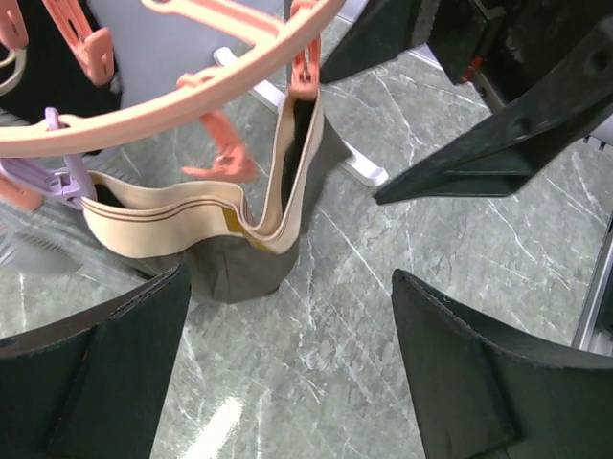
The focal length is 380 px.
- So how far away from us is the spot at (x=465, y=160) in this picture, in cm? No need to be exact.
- 18 cm
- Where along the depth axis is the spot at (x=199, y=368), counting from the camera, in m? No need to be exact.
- 0.46 m
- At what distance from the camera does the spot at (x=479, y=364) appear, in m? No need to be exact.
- 0.07 m
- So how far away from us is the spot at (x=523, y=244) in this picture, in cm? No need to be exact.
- 56 cm
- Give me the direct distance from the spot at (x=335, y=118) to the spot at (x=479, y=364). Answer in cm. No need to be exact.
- 60 cm
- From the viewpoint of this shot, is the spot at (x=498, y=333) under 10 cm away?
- Yes
